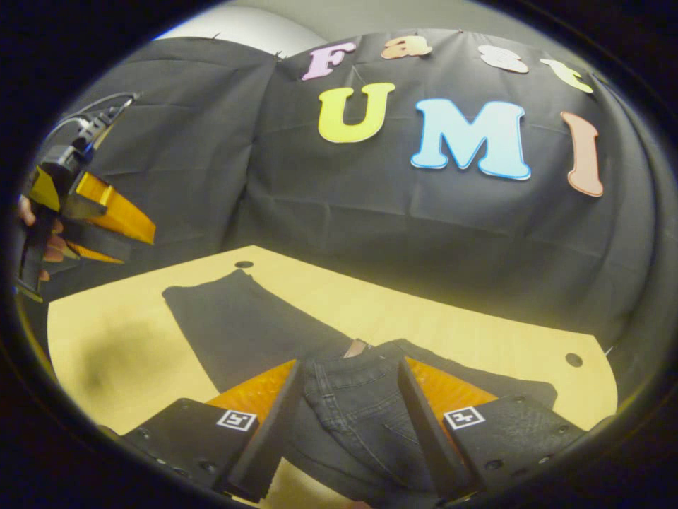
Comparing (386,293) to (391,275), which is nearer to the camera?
(386,293)

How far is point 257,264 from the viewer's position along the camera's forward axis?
64.3cm

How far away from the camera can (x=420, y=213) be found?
0.624 meters

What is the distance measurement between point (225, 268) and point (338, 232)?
1.320ft

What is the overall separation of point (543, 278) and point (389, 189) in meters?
0.566

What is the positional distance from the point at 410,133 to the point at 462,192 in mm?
276

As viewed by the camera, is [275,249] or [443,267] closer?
[443,267]

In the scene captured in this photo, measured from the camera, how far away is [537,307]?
450 mm

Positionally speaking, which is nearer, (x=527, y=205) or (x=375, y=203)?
(x=527, y=205)

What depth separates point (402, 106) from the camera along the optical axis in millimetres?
598

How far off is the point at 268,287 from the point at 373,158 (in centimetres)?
55.7

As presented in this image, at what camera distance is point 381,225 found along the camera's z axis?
699 mm

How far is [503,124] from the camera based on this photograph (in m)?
0.422

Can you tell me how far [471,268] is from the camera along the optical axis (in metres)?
0.560

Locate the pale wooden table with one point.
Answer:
[111,353]

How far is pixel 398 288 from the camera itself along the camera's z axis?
0.692 m

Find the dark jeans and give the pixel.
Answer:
(252, 329)

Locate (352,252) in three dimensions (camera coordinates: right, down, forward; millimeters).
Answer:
(45, -7, 770)

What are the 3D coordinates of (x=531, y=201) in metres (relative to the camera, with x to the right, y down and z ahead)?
(0.514, -0.168, 0.429)
